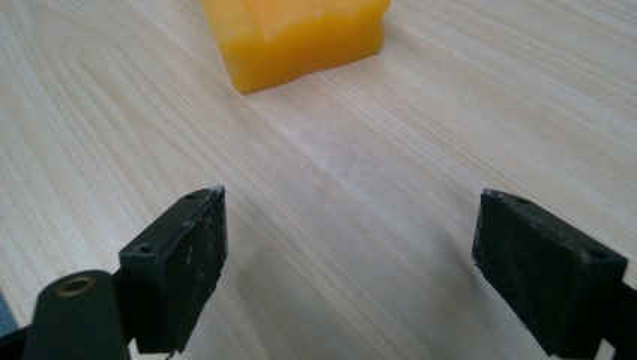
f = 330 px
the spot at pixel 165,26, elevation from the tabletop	0.0 cm
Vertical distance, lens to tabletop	11.2 cm
